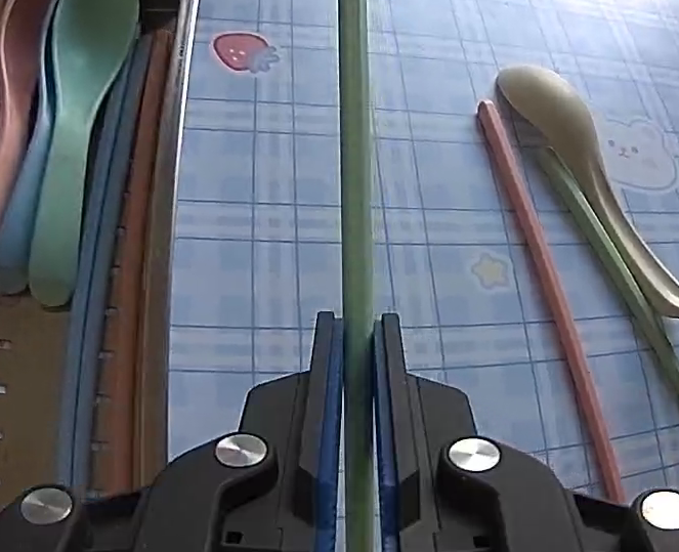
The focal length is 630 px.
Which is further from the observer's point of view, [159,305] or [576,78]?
[576,78]

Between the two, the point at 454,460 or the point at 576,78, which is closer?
the point at 454,460

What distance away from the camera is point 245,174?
24.5 cm

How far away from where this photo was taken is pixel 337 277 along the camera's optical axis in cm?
23.3

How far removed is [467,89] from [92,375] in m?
0.207

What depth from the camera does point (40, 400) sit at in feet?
0.634

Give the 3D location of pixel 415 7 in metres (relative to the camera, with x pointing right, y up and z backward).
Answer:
(0.040, 0.138, -0.305)

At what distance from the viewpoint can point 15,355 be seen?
0.198 metres

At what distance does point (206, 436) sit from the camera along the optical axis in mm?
200

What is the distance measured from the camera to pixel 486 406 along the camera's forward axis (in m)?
0.221

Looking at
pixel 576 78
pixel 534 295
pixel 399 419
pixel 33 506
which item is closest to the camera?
pixel 33 506

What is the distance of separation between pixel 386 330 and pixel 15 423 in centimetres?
14.3

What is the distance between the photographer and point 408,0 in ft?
1.001

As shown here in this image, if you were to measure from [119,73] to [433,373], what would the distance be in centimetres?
17.2

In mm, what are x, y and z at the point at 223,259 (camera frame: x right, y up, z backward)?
(-42, 5, -228)

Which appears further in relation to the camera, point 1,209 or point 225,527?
point 1,209

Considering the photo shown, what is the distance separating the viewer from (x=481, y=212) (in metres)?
0.257

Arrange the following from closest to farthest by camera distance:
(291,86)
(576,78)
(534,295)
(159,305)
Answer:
1. (159,305)
2. (534,295)
3. (291,86)
4. (576,78)

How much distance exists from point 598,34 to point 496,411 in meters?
0.233

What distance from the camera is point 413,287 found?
0.236m

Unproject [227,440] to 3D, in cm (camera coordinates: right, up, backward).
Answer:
(-1.6, -2.4, -8.7)

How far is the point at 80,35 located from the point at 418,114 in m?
0.152

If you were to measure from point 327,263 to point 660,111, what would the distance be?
0.210m
